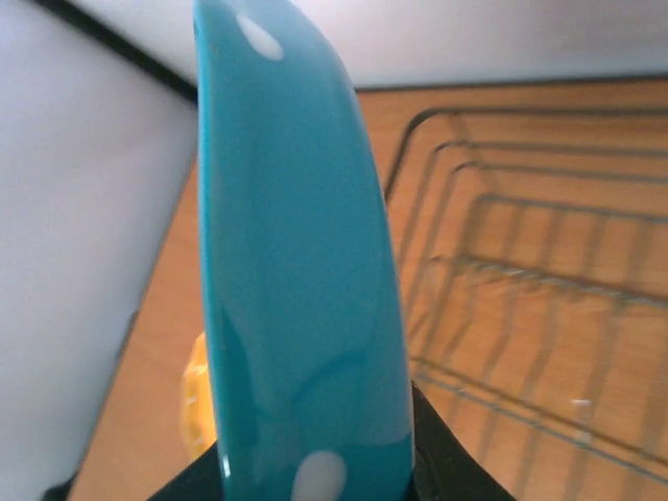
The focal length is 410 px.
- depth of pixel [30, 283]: 61 centimetres
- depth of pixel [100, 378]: 72 centimetres
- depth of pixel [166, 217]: 75 centimetres
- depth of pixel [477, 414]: 33 centimetres
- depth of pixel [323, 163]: 7 centimetres
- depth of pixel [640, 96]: 32 centimetres
